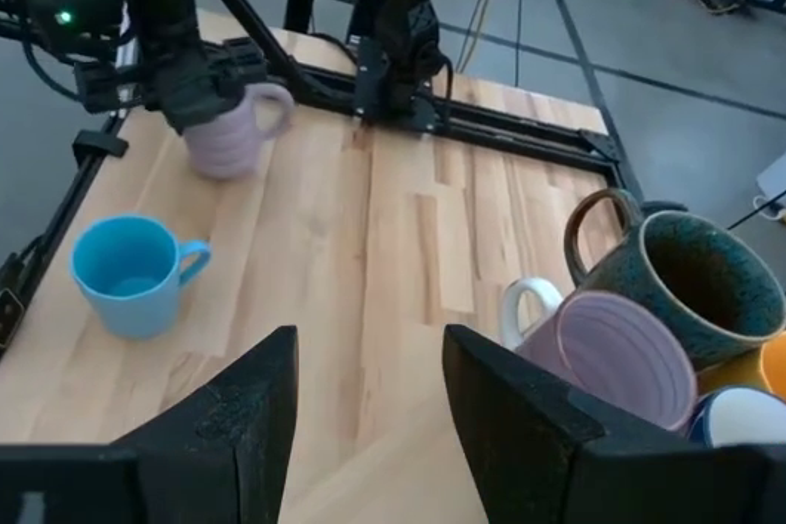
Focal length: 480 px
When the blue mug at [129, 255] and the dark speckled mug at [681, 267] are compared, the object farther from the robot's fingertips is the blue mug.
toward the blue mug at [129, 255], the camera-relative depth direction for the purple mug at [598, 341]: farther
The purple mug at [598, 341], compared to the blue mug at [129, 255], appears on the right side in the image.
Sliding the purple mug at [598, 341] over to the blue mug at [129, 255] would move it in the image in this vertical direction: up.
